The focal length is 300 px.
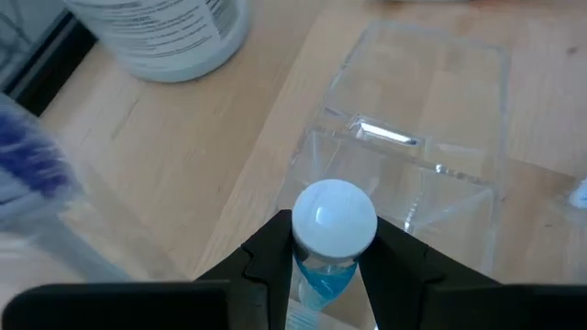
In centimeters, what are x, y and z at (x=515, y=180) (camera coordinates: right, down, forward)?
(12.9, 0.7, 17.2)

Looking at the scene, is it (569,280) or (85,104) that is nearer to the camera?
(569,280)

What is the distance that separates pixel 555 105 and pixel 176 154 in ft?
0.800

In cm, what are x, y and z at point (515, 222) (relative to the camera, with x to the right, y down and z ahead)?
(12.3, 3.0, 16.4)

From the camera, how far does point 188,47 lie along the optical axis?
0.181 m

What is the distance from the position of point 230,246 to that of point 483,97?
18.5cm

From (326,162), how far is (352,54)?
8.4cm

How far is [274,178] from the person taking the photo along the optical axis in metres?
0.184

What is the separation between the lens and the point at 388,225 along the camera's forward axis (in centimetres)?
8.9

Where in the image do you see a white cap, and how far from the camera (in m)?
[335, 217], 0.076 m

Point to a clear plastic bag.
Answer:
(413, 156)

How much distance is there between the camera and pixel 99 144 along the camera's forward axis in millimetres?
201

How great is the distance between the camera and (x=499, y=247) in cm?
16.1

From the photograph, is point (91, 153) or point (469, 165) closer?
point (469, 165)

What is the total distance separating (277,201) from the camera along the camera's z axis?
0.587ft

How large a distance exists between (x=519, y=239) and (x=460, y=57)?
0.123m

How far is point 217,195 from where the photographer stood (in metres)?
0.183

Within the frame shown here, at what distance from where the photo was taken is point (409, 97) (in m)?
0.195

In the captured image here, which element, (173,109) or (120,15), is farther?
(173,109)
